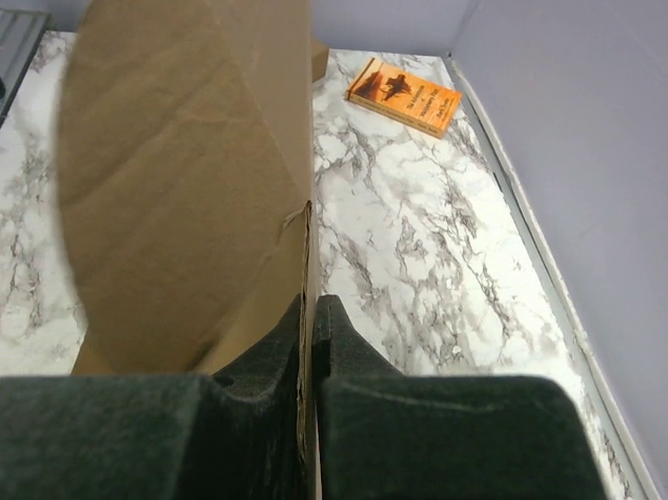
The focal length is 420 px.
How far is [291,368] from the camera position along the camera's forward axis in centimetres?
8.4

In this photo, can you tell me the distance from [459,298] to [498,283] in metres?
0.064

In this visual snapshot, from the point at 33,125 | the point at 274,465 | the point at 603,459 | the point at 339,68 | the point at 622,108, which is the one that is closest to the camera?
the point at 274,465

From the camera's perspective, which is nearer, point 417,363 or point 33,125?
point 417,363

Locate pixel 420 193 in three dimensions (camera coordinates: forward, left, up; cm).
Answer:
(59.7, -12.4, 8.1)

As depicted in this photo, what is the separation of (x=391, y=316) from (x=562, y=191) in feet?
0.986

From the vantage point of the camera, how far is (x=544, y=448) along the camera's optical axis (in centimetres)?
3.1

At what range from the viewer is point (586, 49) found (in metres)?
0.514

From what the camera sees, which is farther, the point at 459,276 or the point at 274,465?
the point at 459,276

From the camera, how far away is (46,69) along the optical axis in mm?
633

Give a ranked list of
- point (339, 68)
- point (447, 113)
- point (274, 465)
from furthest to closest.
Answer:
point (339, 68)
point (447, 113)
point (274, 465)

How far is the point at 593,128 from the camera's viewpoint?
0.505 metres

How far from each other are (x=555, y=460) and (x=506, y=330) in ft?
1.665

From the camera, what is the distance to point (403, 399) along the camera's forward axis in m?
0.033

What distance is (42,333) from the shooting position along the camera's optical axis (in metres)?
0.415

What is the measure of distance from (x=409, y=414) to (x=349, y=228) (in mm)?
514

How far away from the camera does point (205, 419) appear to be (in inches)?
1.30

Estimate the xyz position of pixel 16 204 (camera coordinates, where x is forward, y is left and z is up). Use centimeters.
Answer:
(49.3, 38.2, 5.5)

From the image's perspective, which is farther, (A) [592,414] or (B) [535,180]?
(B) [535,180]

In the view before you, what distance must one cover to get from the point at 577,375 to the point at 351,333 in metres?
0.479

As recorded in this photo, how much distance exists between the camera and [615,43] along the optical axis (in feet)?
1.546

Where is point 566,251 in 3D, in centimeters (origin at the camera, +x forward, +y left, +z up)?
(55.1, -31.2, -0.2)

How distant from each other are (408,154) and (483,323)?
0.929ft
